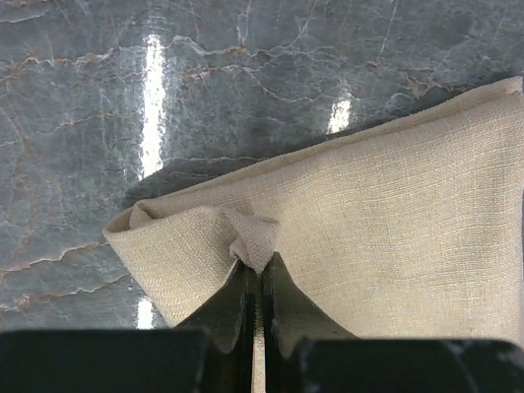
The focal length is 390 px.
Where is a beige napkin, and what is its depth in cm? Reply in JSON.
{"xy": [396, 213], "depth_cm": 16.1}
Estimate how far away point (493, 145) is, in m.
0.148
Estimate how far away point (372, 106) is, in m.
0.150
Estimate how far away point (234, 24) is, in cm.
13.6
